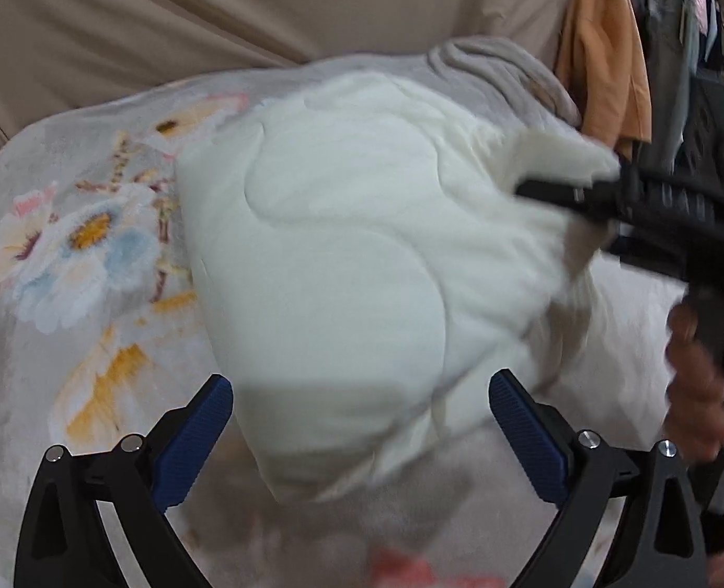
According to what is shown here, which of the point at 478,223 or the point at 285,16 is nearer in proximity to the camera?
the point at 478,223

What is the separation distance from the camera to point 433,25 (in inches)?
19.73

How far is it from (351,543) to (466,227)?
0.178 m

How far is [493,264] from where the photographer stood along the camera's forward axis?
132 millimetres

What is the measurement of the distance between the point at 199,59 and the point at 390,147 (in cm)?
50.7

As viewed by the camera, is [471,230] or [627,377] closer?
[471,230]

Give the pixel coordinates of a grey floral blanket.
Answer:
(61, 276)

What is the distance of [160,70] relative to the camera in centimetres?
38.2

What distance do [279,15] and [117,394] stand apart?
59.3 centimetres

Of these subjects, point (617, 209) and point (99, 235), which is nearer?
point (617, 209)

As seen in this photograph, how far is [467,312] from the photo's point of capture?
4.99 inches

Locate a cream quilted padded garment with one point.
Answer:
(359,265)

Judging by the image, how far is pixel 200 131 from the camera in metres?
0.358

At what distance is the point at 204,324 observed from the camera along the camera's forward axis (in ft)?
0.731

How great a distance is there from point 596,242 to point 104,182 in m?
0.512

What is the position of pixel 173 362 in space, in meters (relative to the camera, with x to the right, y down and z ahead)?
(-0.135, 0.051, 0.201)

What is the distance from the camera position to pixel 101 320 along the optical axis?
0.696 feet

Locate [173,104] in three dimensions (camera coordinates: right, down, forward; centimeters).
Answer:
(-31.6, -31.5, 40.5)

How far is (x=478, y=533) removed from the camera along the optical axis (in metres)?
0.145
